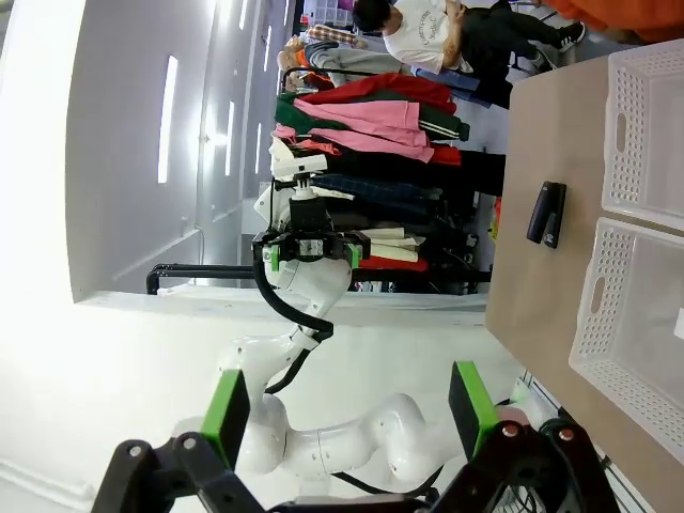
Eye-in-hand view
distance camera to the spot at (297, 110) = 1.7 m
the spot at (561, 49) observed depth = 1.6 m
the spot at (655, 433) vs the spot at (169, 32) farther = The spot at (169, 32)
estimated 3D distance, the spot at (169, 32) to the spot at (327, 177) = 2.1 m
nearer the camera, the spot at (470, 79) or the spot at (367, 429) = The spot at (367, 429)
